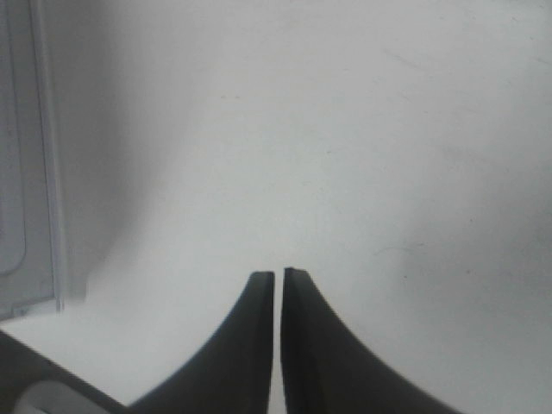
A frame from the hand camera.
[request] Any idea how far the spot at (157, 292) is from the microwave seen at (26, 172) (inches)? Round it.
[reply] 5
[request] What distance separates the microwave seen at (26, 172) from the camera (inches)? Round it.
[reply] 12
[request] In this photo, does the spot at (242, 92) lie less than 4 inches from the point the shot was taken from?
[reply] No
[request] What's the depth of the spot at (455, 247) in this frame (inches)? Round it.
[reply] 9
